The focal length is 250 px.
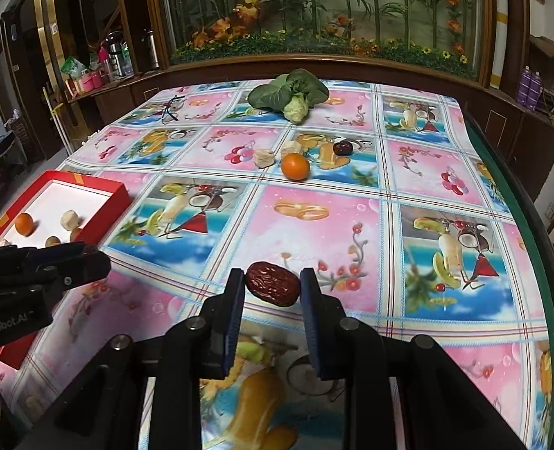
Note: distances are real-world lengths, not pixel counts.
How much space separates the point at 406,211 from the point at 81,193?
40.9 centimetres

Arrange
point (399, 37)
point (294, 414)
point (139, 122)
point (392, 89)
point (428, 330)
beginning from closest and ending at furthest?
1. point (294, 414)
2. point (428, 330)
3. point (392, 89)
4. point (139, 122)
5. point (399, 37)

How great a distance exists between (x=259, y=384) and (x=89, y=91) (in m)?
1.955

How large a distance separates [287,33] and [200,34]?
18.60 inches

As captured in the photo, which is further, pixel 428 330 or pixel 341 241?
pixel 341 241

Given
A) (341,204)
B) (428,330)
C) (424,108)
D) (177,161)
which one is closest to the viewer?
(428,330)

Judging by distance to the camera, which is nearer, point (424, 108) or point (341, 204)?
point (341, 204)

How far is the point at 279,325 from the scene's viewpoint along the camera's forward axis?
0.159m

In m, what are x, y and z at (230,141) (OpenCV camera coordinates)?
(-0.066, -0.118, 0.341)

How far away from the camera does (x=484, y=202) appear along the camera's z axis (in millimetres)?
223

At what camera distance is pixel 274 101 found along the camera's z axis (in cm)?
36.8

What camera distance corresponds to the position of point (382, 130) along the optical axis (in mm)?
347

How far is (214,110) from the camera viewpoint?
0.443 metres

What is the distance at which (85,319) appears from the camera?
0.518 feet

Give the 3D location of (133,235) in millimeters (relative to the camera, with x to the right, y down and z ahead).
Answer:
(-144, 12, 224)

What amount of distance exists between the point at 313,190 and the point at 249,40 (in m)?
1.161

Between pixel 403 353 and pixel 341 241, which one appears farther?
pixel 341 241

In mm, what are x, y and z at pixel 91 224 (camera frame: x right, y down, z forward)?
(-187, 1, 206)

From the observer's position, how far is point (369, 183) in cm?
25.7

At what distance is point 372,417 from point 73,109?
2345 millimetres

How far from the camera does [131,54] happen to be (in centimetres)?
107.6

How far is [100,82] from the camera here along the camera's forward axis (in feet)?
3.940

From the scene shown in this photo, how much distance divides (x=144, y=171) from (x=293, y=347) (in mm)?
289
